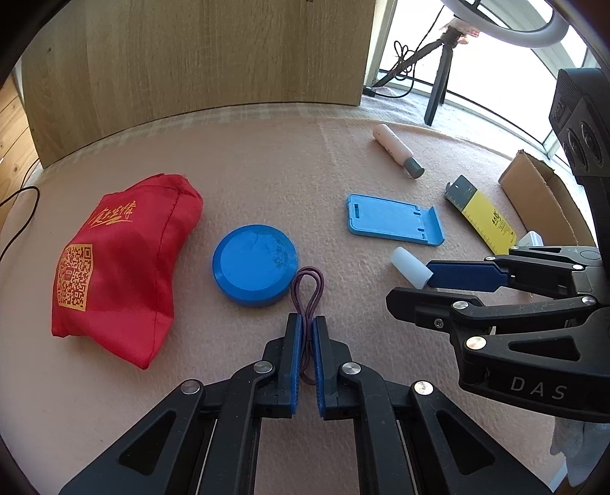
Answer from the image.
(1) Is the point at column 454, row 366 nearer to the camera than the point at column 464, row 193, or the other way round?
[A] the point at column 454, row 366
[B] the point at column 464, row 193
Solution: A
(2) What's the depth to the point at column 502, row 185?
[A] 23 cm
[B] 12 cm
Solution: A
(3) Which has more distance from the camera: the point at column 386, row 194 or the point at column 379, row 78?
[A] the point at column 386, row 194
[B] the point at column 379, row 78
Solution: B
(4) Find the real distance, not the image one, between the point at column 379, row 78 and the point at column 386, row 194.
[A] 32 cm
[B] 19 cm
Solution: A
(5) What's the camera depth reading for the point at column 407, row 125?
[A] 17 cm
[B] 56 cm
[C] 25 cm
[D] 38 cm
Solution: C
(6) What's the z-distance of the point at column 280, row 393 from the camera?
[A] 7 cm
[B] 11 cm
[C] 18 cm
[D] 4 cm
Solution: A
